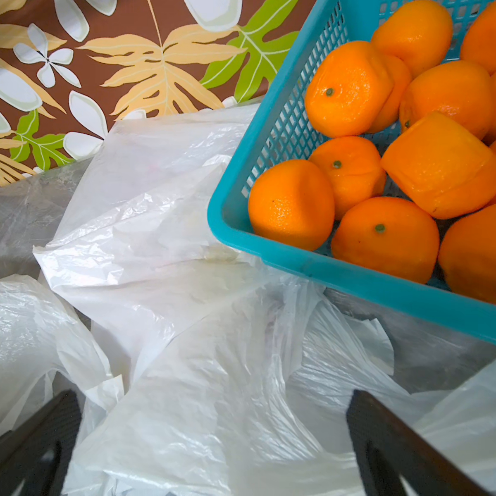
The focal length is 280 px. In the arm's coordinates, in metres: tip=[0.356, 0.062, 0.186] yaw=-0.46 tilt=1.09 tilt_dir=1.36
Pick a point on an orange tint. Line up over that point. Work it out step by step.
Orange tint: pixel (446, 169)
Spot straight below the gripper: (286, 423)
Offset right in the picture ≈ 0.132 m
Offset up in the picture ≈ 0.136 m
Picture right, in the arm's axes = (cos(yaw), sin(yaw)) = (cos(-0.46), sin(-0.46)) = (0.896, -0.444)
Picture up, in the arm's axes = (-sin(yaw), cos(yaw)) = (0.444, 0.896)
Move = offset right × picture right + offset up × picture up = 0.132 × (0.896, -0.444) + 0.136 × (0.444, 0.896) = (0.179, 0.063) m
Goal = tip + move = (0.356, 0.062) + (0.179, 0.063) = (0.535, 0.125) m
Length of the move = √(0.179² + 0.063²) = 0.190 m
Lined up before moving (within 0.02 m)? 0.190 ≥ 0.02, so no
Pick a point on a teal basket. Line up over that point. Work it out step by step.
Teal basket: pixel (280, 137)
Spot straight below the gripper: (286, 423)
Offset right in the picture ≈ 0.030 m, after correcting for the viewing angle (in raw pixels, the point is left of the landing spot)
Offset up in the picture ≈ 0.220 m
Picture right, in the arm's axes = (cos(yaw), sin(yaw)) = (cos(-0.46), sin(-0.46)) = (0.896, -0.444)
Picture up, in the arm's axes = (-sin(yaw), cos(yaw)) = (0.444, 0.896)
Move = offset right × picture right + offset up × picture up = 0.030 × (0.896, -0.444) + 0.220 × (0.444, 0.896) = (0.125, 0.184) m
Goal = tip + move = (0.356, 0.062) + (0.125, 0.184) = (0.481, 0.246) m
Length of the move = √(0.125² + 0.184²) = 0.222 m
Lined up before moving (within 0.02 m)? 0.222 ≥ 0.02, so no
